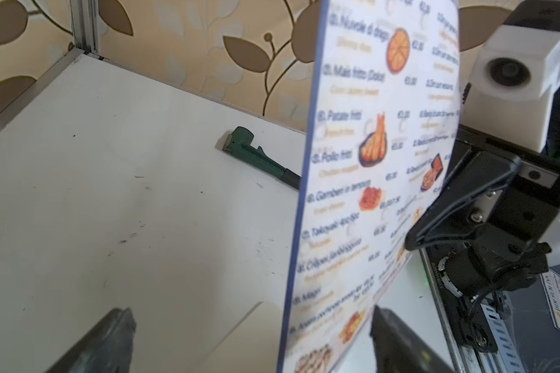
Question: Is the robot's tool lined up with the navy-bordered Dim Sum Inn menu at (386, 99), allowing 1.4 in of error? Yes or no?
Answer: no

